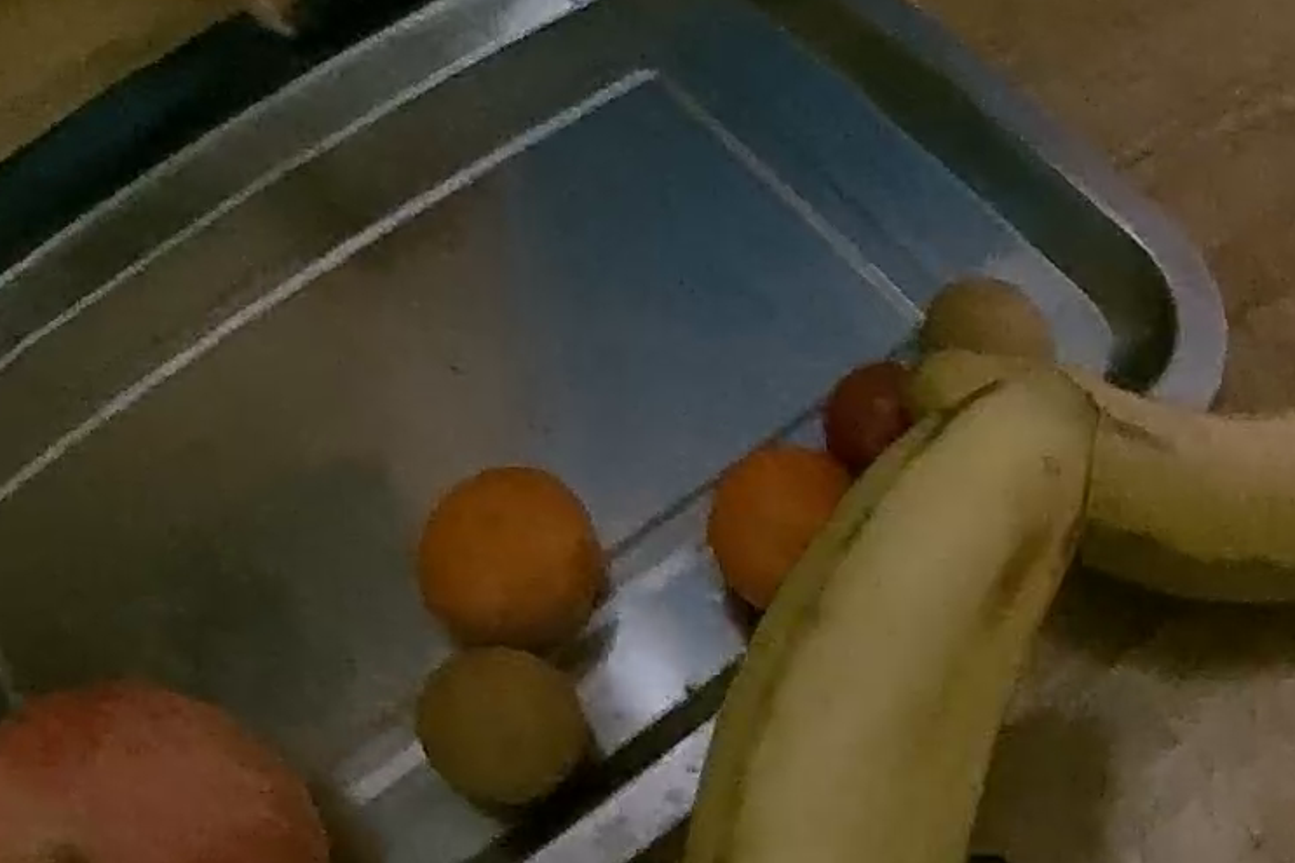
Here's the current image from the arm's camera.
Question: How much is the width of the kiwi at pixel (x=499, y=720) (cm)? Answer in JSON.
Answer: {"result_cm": 2.8}

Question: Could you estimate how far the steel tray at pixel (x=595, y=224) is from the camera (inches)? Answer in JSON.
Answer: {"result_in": 10.7}

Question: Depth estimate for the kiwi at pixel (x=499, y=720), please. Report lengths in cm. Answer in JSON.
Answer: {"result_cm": 20.7}

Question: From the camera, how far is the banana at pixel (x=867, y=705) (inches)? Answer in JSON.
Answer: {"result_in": 5.5}

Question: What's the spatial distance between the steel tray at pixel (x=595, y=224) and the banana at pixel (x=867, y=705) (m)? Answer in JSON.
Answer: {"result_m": 0.170}

